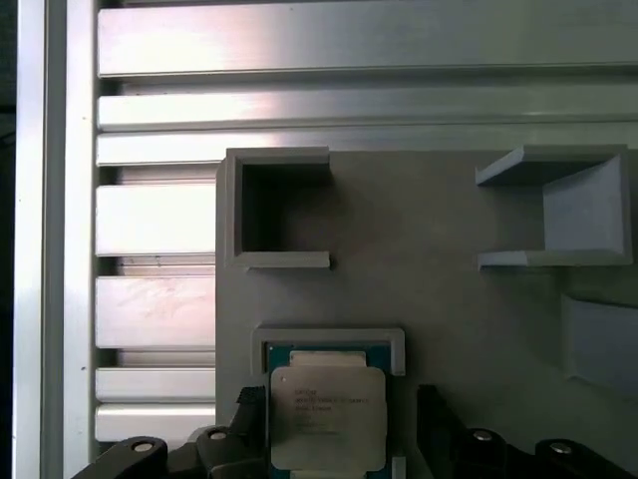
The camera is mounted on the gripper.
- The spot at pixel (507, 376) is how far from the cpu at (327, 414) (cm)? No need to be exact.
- 8cm
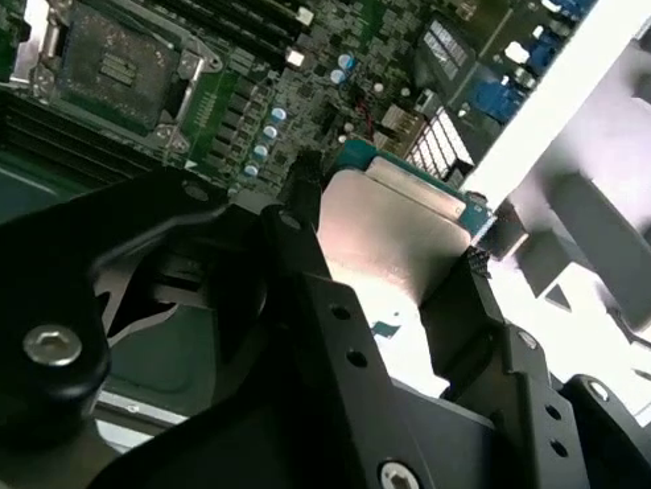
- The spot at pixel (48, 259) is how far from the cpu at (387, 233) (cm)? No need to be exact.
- 9cm
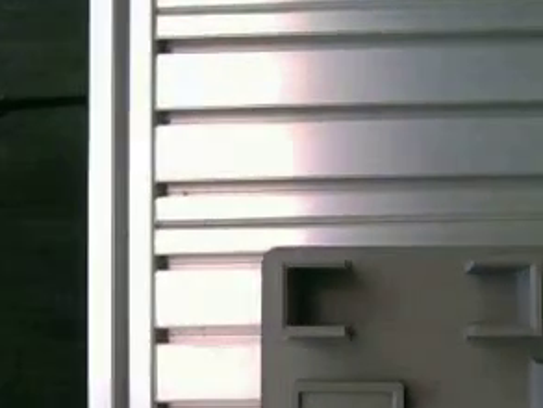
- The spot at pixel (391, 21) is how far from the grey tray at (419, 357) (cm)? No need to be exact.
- 18cm
